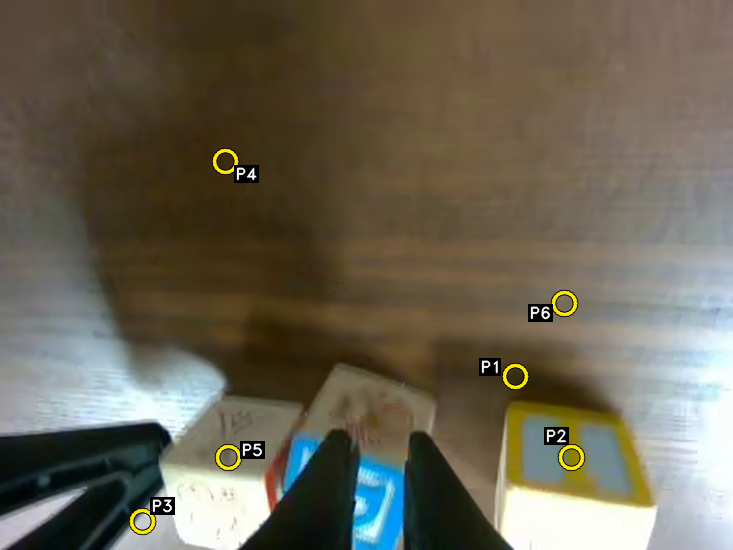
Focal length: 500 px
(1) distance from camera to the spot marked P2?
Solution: About 111 mm
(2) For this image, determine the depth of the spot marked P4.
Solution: About 127 mm
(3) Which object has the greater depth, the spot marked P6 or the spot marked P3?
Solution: The spot marked P3
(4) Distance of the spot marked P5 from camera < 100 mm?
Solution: No
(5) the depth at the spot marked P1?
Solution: About 127 mm
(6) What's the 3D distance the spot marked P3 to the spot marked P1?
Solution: About 157 mm
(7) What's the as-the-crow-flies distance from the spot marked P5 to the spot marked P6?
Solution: About 93 mm
